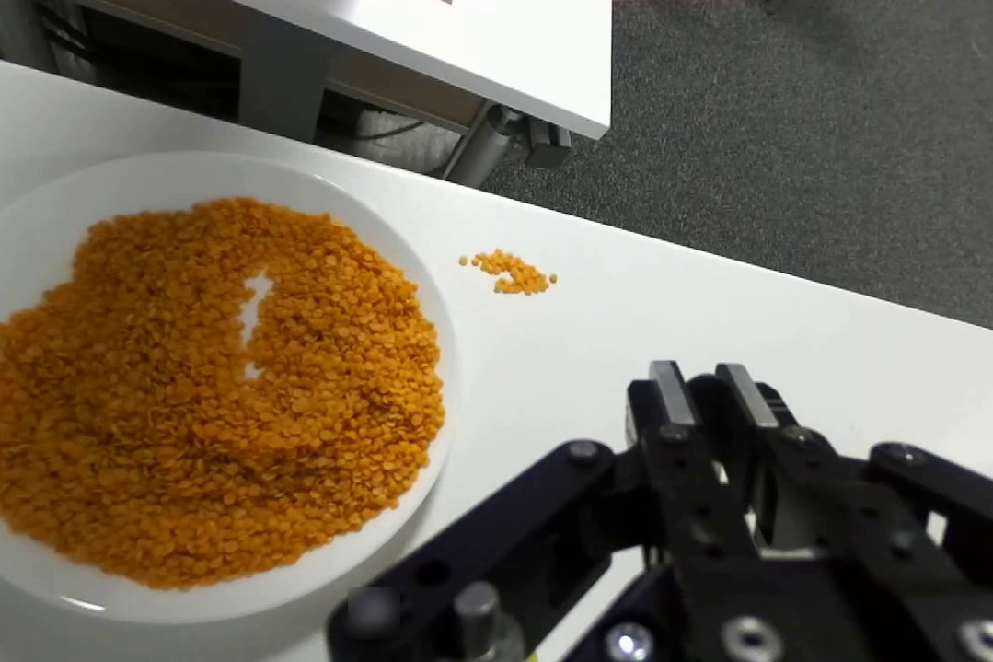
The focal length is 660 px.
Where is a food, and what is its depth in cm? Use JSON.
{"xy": [185, 470], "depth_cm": 23.8}
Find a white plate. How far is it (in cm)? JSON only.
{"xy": [156, 181], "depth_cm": 26.7}
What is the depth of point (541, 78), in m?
0.651
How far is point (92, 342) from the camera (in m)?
0.242
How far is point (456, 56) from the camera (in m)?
0.604
